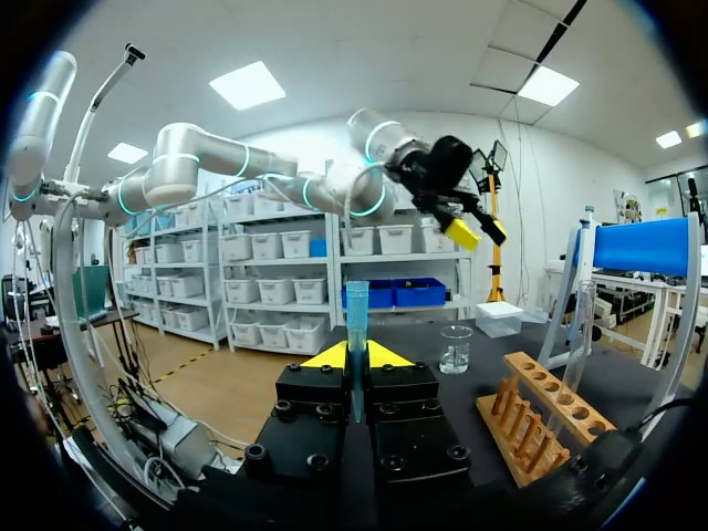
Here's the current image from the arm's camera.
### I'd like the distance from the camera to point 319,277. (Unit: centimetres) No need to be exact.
Its depth is about 242cm.

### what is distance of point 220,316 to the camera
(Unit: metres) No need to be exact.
The camera is 2.29m from point 220,316.

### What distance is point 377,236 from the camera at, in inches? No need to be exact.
78in or so.

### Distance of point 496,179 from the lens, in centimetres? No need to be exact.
Estimated at 165cm.

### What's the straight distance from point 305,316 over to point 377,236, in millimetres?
Close to 1074mm.

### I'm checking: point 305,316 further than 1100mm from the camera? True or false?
True.

